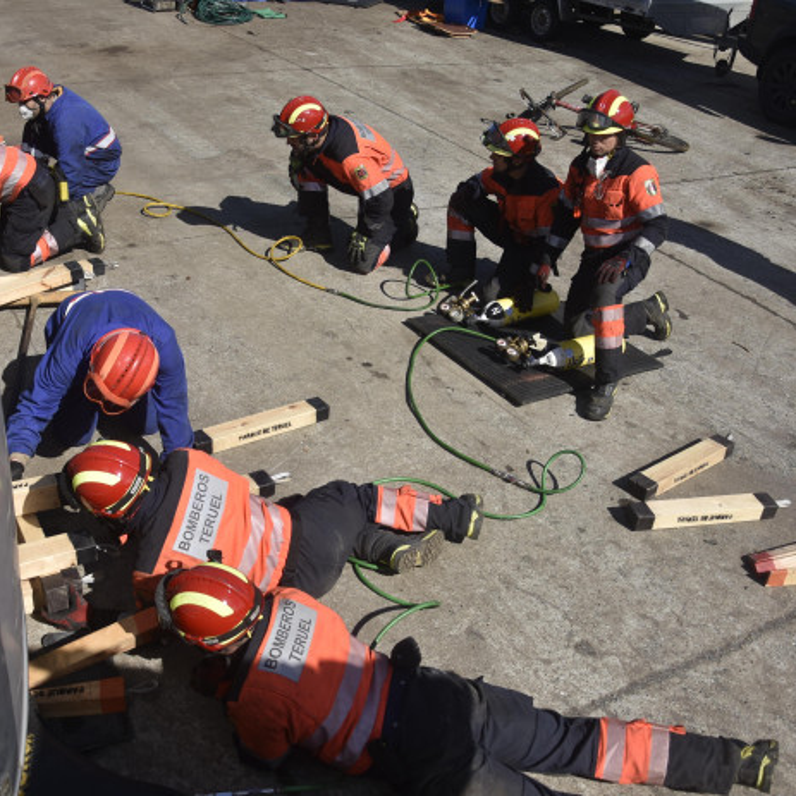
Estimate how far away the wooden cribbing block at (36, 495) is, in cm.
431.4
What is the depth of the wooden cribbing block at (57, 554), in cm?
396.6
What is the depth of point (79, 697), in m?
3.510
